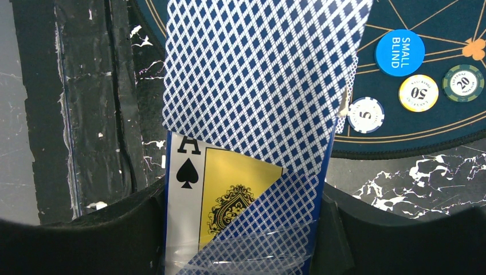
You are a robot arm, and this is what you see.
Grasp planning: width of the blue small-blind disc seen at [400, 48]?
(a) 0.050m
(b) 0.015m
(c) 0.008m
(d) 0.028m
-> a
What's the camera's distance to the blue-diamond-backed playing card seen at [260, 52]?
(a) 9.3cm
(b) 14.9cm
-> a
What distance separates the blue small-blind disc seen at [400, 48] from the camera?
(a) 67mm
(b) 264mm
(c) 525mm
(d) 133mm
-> b
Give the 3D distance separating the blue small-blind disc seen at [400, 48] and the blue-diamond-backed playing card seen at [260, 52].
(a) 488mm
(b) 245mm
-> b
